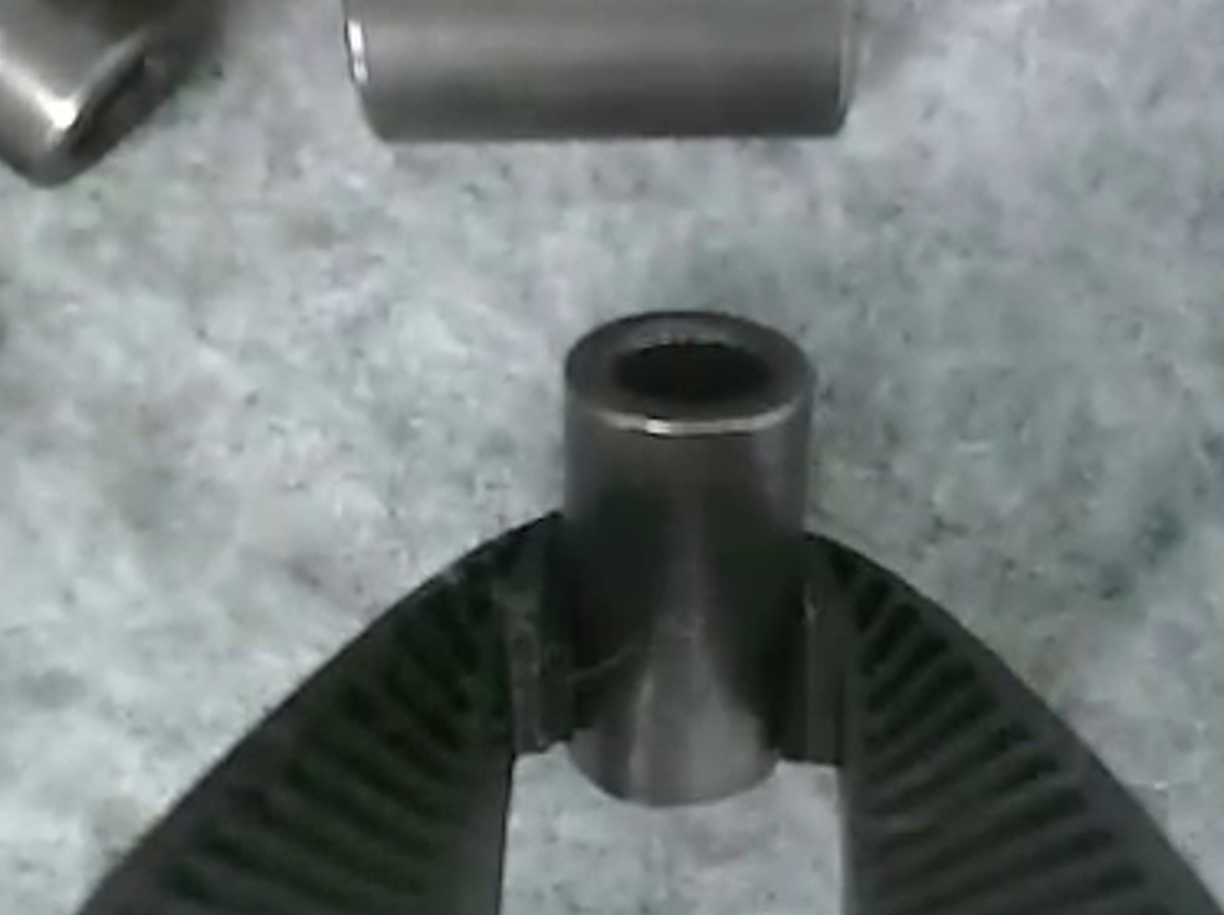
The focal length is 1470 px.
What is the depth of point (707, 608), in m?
0.108
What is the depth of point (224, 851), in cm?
8.6
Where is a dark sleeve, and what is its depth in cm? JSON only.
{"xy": [684, 496], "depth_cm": 10.3}
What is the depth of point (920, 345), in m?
0.124
